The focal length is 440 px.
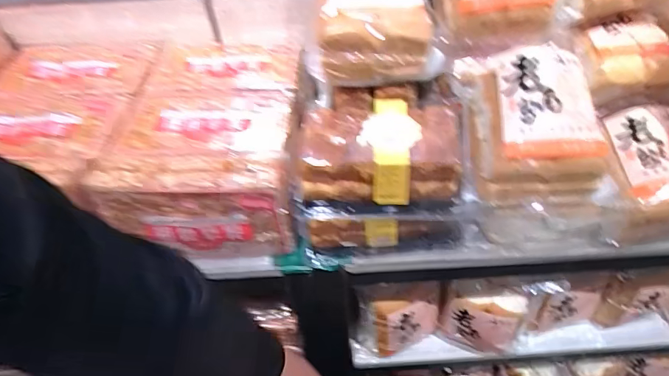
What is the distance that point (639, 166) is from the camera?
1.774ft

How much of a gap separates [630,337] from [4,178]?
1.037 meters

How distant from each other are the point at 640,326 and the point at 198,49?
0.998m

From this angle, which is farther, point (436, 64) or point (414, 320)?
point (414, 320)

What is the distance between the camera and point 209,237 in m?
0.578

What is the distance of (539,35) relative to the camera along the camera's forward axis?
0.567 m

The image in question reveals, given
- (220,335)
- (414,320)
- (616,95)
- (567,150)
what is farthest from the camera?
(414,320)

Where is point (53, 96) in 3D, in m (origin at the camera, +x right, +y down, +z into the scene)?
(-0.412, -0.135, 0.693)

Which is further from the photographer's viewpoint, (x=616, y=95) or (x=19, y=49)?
(x=19, y=49)

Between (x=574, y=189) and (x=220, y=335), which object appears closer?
(x=220, y=335)

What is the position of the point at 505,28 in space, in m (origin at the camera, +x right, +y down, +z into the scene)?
(0.225, -0.209, 0.563)

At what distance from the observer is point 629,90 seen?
0.593 meters

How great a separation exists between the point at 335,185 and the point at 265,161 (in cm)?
9.0

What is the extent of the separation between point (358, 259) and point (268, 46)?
401mm

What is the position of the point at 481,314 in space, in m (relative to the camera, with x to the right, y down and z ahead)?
(0.256, 0.220, 0.744)

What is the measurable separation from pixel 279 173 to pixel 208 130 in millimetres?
149

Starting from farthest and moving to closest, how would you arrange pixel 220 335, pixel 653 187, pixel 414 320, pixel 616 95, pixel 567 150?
pixel 414 320, pixel 616 95, pixel 653 187, pixel 567 150, pixel 220 335

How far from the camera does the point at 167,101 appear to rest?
0.670 meters

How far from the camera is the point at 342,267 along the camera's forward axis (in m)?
0.600

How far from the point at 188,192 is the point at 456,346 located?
62.5 cm

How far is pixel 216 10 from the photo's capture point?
0.745 metres

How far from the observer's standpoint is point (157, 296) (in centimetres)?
28.0

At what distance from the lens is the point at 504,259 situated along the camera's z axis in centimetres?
58.4
